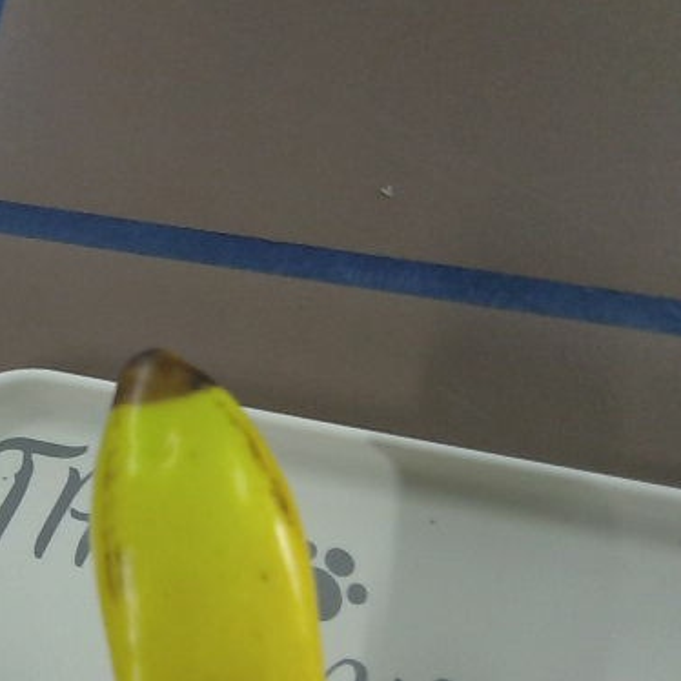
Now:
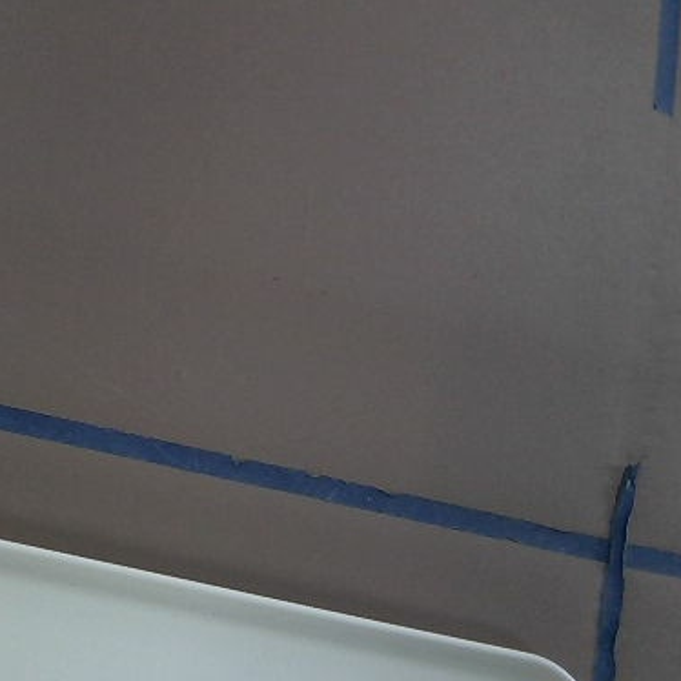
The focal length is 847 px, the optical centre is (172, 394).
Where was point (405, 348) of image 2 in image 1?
out of view
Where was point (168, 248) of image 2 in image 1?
[653, 19]
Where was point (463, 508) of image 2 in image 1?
out of view
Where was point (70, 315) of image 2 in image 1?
[513, 128]
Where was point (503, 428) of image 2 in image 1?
out of view
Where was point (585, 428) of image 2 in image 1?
out of view
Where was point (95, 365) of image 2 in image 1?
[561, 194]
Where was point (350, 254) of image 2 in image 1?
out of view
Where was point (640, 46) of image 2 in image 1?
out of view
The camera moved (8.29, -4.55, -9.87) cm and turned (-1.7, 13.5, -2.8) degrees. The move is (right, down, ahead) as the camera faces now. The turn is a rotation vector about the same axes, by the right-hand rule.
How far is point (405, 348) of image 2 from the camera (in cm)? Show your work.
Match in image 1: out of view, so can't triangulate
Estimated depth ≈ 36.1 cm
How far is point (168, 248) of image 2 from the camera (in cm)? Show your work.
Match in image 1: (653, 19)
Lens distortion: small
With the camera's turn undone = (653, 19) rotated by (1.7, -13.5, 2.8) degrees = (437, 44)
Shift in x = 437 - 168 = 269 px
Pixels from centre = 437 - 172 = 265 px
Depth = (focal length × move right - pixels from centre × move ahead) / shift = (847 × 8.29 - 265 × (-9.87)) / 269 = (7021.63 - (-2615.55)) / 269 = 9637.18 / 269 = 35.8 cm
